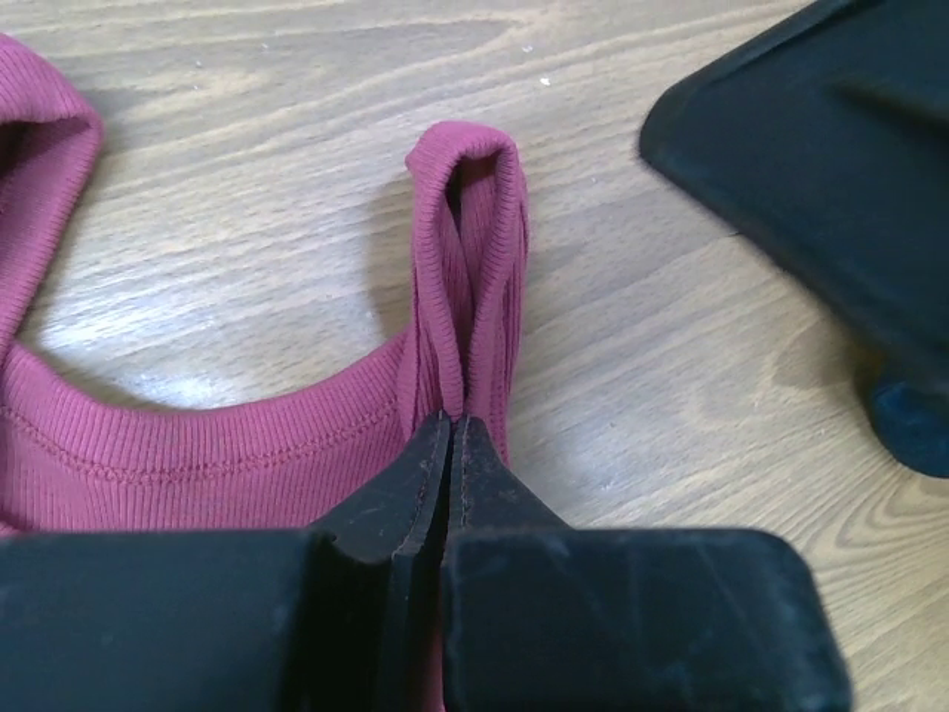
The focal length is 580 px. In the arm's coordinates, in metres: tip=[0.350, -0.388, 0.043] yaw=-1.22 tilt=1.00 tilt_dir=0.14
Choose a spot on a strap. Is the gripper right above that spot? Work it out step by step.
Strap: pixel (469, 223)
Going straight down, the gripper lands at: (434, 425)
Offset right in the image ≈ 0.005 m
Offset up in the image ≈ 0.055 m
Image right, in the arm's axes = (cos(yaw), sin(yaw)) = (cos(-1.22), sin(-1.22)) = (0.344, -0.939)
Image up, in the arm's axes = (-sin(yaw), cos(yaw)) = (0.939, 0.344)
Move = offset right × image right + offset up × image up = 0.005 × (0.344, -0.939) + 0.055 × (0.939, 0.344) = (0.053, 0.014) m
Target = tip + move = (0.350, -0.388) + (0.053, 0.014) = (0.403, -0.374) m
Distance to move = √(0.053² + 0.014²) = 0.055 m
Lined up (within 0.02 m)? 0.055 ≥ 0.02, so no
